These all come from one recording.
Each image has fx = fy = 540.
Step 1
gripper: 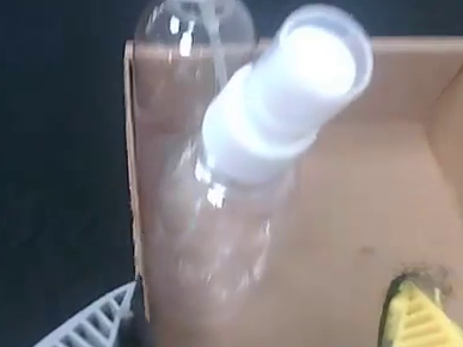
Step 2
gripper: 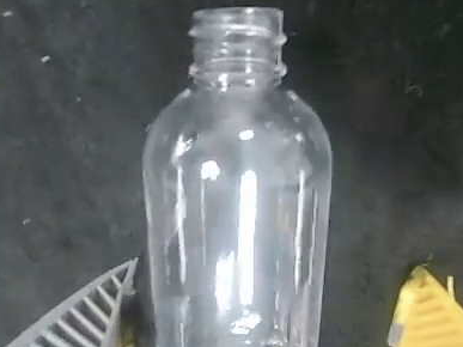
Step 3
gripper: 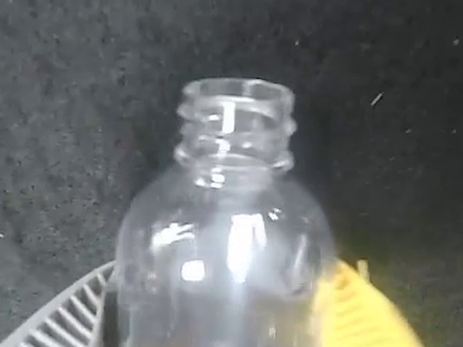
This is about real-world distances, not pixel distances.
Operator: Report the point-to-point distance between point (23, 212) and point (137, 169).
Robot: 0.034 m
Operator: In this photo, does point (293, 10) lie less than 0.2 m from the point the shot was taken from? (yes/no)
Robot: Yes
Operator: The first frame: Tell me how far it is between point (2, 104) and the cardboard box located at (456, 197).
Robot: 0.266 m
